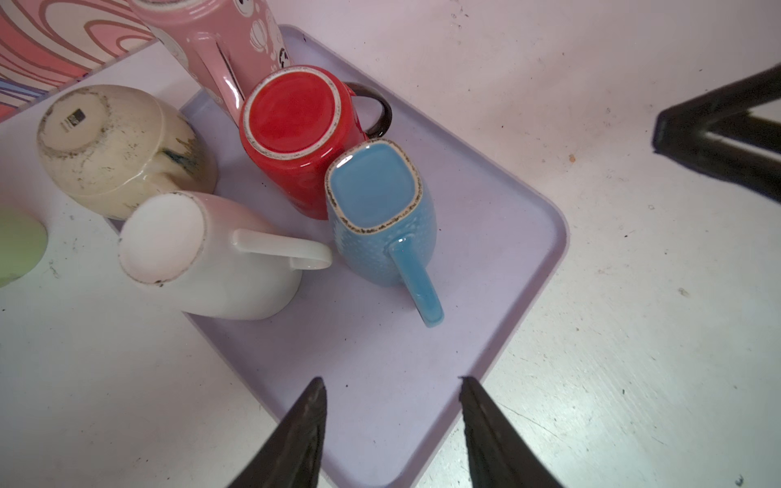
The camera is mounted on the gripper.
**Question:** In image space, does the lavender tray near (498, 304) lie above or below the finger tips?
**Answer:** above

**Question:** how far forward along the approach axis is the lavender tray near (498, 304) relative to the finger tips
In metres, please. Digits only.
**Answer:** 0.119

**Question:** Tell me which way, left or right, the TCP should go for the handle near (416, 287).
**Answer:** right

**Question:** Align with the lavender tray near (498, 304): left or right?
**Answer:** right

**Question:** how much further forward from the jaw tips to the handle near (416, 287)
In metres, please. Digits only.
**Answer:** 0.074

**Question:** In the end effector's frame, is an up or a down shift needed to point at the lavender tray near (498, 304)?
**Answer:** down

